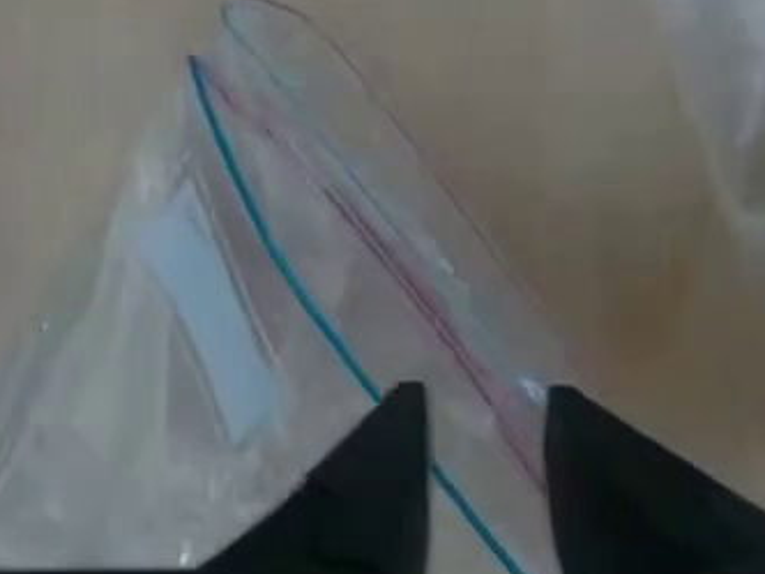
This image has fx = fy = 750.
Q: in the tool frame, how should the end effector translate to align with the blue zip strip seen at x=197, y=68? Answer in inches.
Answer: left by 2.0 inches / up by 1.8 inches
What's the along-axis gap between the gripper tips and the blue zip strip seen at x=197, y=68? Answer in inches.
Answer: 2.1 inches
